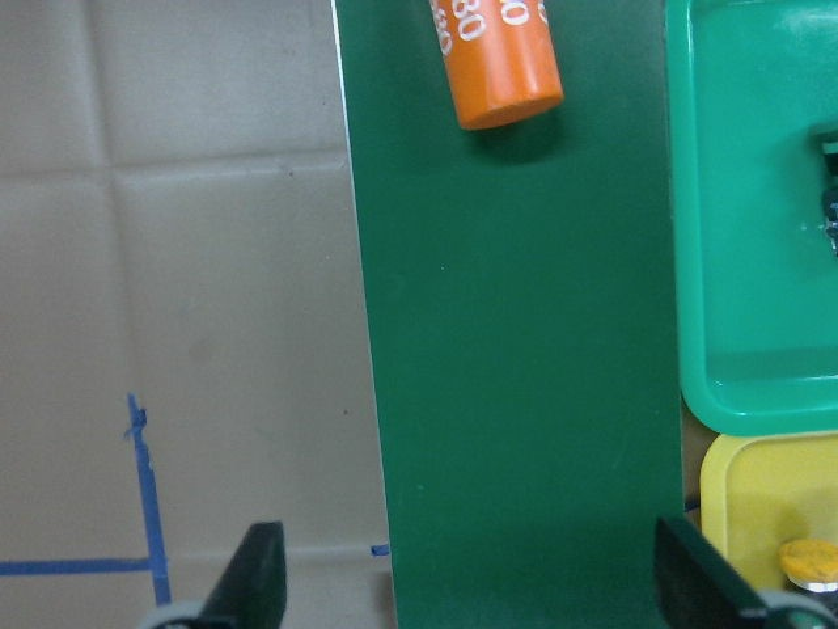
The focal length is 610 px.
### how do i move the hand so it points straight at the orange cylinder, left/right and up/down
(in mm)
18mm right, then 159mm up

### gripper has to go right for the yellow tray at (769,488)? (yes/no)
Yes

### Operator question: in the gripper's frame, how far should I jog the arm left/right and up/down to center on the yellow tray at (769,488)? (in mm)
200mm right, then 67mm down

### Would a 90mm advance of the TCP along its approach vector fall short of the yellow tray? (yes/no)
Yes

